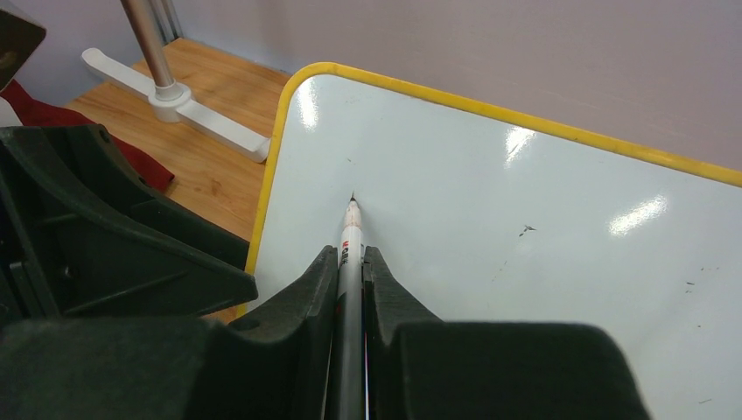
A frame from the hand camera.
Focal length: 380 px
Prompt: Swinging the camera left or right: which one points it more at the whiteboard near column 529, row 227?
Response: right

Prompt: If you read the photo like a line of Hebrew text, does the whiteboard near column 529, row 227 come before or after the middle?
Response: before

